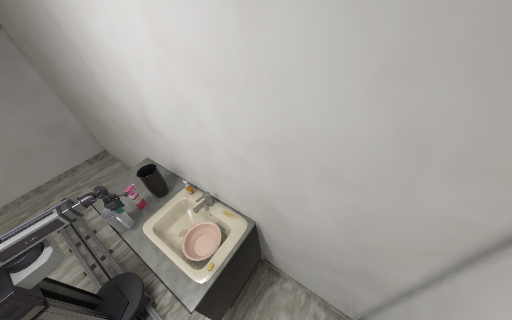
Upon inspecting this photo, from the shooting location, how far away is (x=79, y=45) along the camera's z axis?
4.150ft

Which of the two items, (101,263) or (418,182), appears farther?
(101,263)

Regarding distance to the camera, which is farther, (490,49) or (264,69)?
(264,69)

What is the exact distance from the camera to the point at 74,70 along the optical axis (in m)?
1.667

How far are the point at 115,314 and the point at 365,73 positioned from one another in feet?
7.475

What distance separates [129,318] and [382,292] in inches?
73.08

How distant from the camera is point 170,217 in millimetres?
1541

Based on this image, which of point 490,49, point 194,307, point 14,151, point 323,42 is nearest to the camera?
point 490,49

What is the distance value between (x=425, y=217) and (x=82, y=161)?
4.548 meters

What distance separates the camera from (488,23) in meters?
0.294

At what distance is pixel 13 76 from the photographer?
7.924 ft

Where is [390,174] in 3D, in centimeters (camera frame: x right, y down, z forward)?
(39.5, 4.3, 54.3)

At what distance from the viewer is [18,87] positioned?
97.50 inches

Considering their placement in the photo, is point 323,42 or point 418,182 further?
point 418,182

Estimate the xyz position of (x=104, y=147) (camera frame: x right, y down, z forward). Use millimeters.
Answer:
(-2853, -235, 3485)

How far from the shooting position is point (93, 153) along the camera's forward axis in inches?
134.13

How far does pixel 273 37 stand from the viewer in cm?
49.7

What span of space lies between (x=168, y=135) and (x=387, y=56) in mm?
1309

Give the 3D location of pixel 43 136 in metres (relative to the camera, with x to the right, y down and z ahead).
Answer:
(-3.232, -0.357, 2.815)

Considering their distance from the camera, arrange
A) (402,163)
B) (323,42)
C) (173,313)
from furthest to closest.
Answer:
(173,313) > (402,163) > (323,42)

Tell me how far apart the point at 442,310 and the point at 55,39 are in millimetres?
2756

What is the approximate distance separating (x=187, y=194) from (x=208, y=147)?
0.719 m

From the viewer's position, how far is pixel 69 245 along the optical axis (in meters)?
2.213
